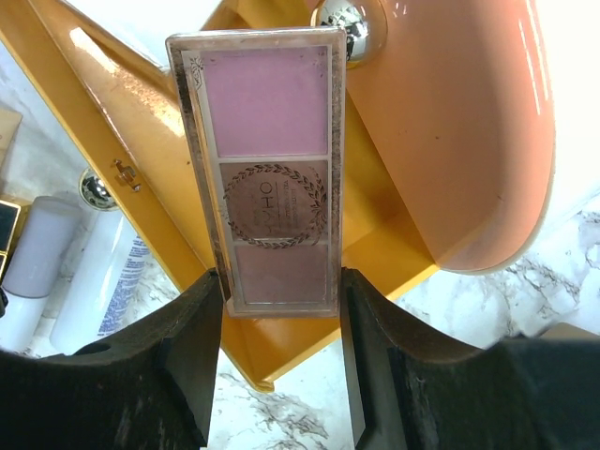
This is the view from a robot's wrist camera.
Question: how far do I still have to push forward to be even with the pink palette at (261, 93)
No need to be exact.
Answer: Approx. 0.01 m

